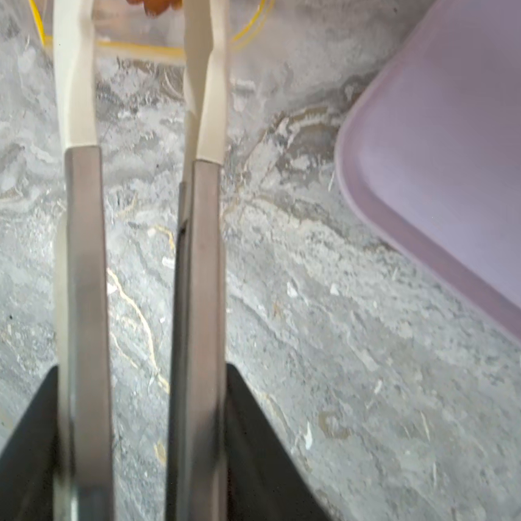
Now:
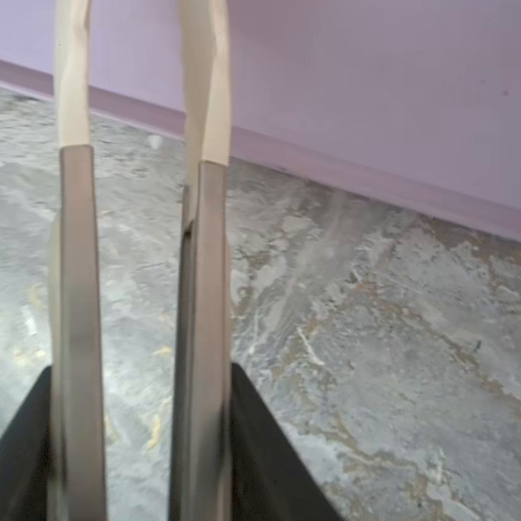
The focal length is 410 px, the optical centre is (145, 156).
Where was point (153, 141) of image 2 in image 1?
out of view
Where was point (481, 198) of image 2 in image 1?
out of view
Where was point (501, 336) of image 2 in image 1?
out of view
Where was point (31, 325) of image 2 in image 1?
[316, 442]
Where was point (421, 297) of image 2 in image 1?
out of view
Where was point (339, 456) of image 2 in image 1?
out of view
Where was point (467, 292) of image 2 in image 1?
out of view
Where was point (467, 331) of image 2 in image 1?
out of view
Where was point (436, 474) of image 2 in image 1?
out of view
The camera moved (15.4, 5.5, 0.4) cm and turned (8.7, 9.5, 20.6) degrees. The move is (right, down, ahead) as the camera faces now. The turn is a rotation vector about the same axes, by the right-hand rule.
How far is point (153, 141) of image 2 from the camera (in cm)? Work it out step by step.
Same point in image 1: out of view, so can't triangulate
Depth ≈ 18.6 cm
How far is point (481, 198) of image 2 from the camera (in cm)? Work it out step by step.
Same point in image 1: out of view, so can't triangulate
Depth ≈ 16.1 cm
